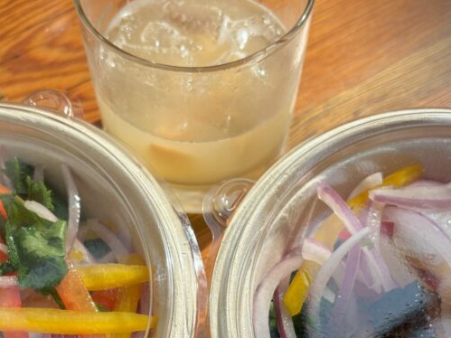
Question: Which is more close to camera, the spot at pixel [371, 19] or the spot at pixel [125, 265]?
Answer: spot at pixel [125, 265]

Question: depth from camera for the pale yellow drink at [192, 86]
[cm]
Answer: 39.0

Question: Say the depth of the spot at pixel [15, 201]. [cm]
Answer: 37.3

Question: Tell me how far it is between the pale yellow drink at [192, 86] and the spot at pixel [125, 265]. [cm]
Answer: 7.4

